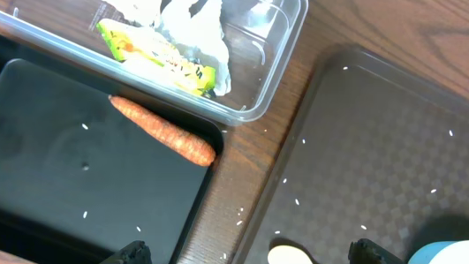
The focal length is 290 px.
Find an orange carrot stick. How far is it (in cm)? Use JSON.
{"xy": [162, 130], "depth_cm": 30.3}
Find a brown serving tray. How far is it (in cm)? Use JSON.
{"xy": [379, 162], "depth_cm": 34.4}
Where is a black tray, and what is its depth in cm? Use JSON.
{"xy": [43, 171], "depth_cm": 30.7}
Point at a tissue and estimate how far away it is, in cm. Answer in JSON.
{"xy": [192, 21], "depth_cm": 30.4}
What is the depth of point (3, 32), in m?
0.318
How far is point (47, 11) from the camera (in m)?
0.325
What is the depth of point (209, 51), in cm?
31.7
